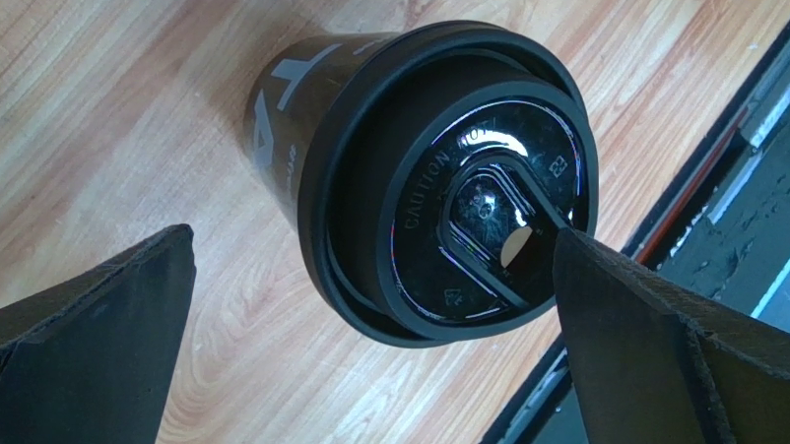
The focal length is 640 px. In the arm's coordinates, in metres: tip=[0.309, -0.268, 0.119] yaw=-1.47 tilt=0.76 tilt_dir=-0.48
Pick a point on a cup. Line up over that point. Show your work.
Cup: at (433, 188)
Where the gripper would land: (373, 246)
Offset right in the picture ≈ 0.013 m
Offset up in the picture ≈ 0.013 m
Picture right, in the arm's axes = (cos(yaw), sin(yaw)) = (cos(-1.47), sin(-1.47)) = (0.101, -0.995)
Picture up, in the arm's axes = (-sin(yaw), cos(yaw)) = (0.995, 0.101)
Move = offset right × picture right + offset up × picture up = 0.013 × (0.101, -0.995) + 0.013 × (0.995, 0.101) = (0.014, -0.012) m
Goal = tip + move = (0.309, -0.268) + (0.014, -0.012) = (0.323, -0.280) m
Length of the move = √(0.014² + (-0.012)²) = 0.018 m
Lined up before moving (within 0.02 m)? 0.018 < 0.02, so yes
